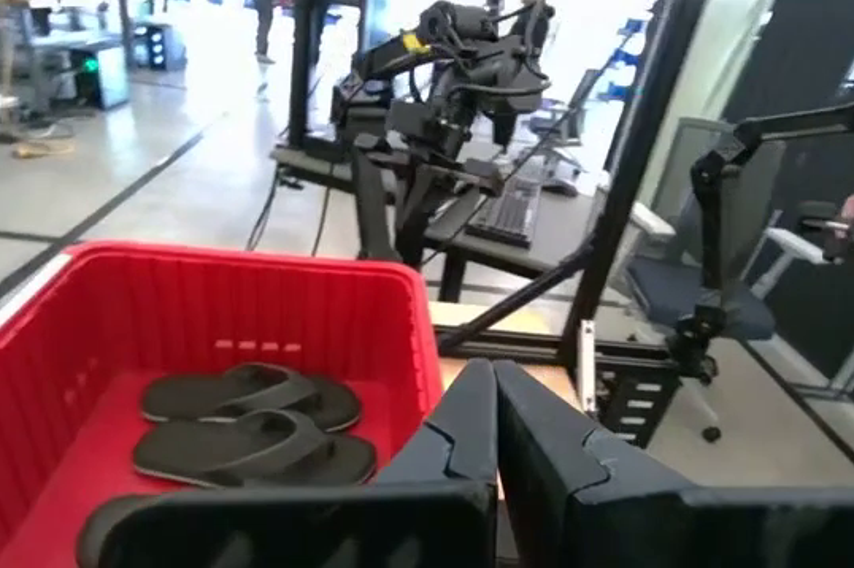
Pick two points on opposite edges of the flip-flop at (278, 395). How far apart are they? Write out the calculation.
Actual size ≈ 26.4 cm
Opposite edges: (147, 389), (358, 400)
Size in the image = sqrt((358 - 147)^2 + (400 - 389)^2) = 211 px
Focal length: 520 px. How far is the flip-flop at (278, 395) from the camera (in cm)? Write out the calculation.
Distance from the camera = focal length * actual size / size in the image = 520 * 26.4 / 211 = 65.1 cm
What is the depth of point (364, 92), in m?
0.722
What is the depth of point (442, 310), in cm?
96.8
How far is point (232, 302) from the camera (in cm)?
62.9
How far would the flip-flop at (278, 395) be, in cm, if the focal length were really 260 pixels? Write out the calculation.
Distance from the camera = focal length * actual size / size in the image = 260 * 26.4 / 211 = 32.5 cm
